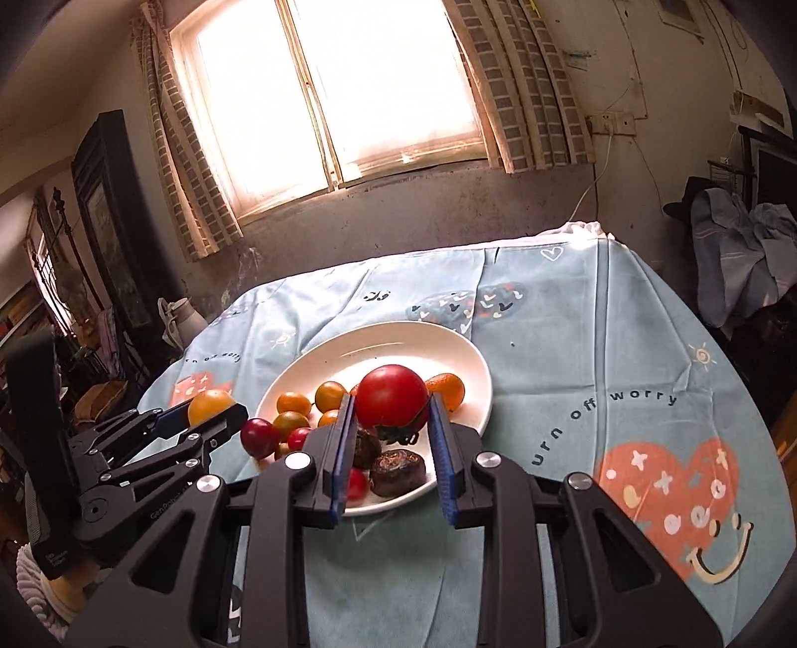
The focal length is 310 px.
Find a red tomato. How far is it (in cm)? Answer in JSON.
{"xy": [392, 397], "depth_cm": 10.9}
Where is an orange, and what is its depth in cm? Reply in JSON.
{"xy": [209, 405], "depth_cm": 17.3}
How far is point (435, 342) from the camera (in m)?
0.354
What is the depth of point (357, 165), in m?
0.968
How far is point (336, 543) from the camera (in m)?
0.203
